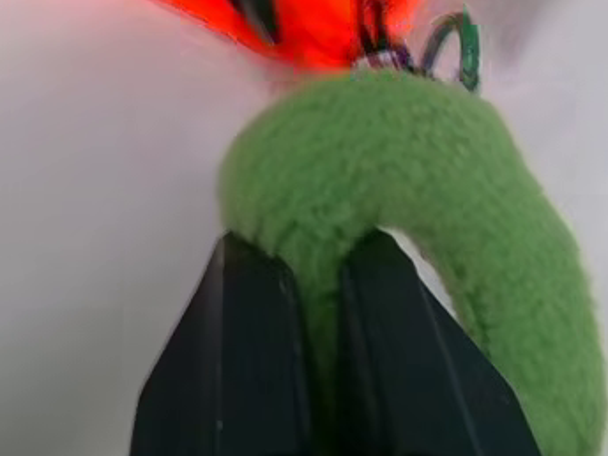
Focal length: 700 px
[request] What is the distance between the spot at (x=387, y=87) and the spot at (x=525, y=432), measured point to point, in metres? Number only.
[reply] 0.044
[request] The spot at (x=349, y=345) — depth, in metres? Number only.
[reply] 0.072
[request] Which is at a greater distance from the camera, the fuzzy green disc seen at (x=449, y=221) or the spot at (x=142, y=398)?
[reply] fuzzy green disc seen at (x=449, y=221)
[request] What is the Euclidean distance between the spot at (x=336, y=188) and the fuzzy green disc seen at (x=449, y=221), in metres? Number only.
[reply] 0.016
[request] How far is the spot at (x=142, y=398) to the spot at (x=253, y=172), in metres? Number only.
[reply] 0.030
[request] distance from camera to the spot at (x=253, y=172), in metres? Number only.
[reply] 0.084
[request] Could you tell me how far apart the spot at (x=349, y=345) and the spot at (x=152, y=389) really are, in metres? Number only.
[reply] 0.020
